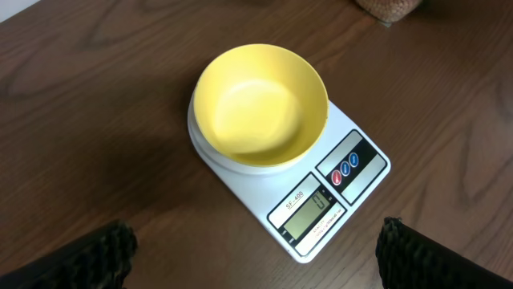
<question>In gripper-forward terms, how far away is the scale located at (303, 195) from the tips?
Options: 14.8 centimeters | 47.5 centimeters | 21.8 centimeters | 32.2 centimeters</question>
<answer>14.8 centimeters</answer>
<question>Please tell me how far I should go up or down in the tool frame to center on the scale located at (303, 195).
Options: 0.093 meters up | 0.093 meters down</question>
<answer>0.093 meters down</answer>
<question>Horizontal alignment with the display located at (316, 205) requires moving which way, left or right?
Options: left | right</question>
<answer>right</answer>
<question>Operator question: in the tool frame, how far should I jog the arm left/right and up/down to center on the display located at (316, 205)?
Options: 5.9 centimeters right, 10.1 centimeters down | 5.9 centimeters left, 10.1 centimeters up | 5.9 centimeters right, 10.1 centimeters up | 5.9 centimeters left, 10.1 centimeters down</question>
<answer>5.9 centimeters right, 10.1 centimeters down</answer>
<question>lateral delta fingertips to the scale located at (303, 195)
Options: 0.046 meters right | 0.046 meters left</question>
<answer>0.046 meters right</answer>
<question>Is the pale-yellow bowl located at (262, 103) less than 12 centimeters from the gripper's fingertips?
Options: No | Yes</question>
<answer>No</answer>
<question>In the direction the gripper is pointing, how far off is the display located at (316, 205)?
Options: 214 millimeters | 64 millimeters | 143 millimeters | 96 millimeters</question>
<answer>143 millimeters</answer>
